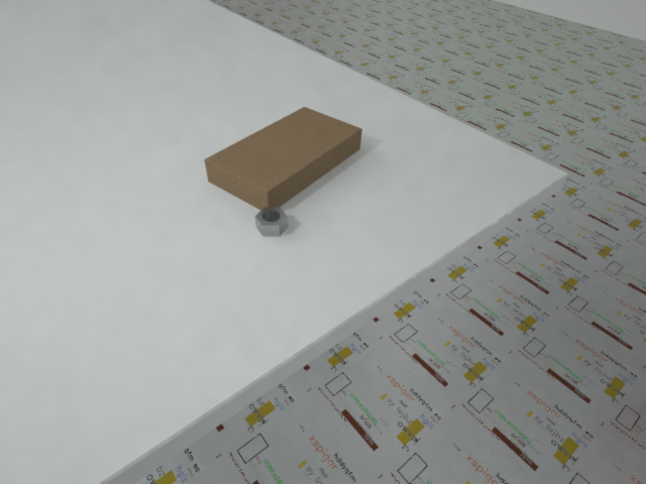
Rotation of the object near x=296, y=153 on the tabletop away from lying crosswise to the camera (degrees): 53°
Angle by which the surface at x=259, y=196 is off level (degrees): 90°
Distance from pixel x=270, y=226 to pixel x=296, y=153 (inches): 5 inches
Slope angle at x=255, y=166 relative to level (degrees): 0°
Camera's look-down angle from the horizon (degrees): 43°
